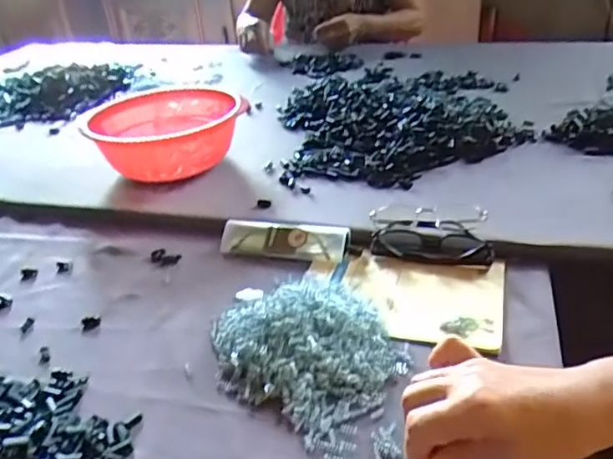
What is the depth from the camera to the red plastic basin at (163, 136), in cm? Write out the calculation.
Edge pixels: (78, 127), (249, 107)
Real span across the view ≈ 26.9 cm
Apparent span = √((249 - 78)² + (127 - 107)²) = 172 px
Focal length ≈ 560 px
Depth = focal length · real span / apparent span = 560 · 26.9 / 172 = 87.6 cm
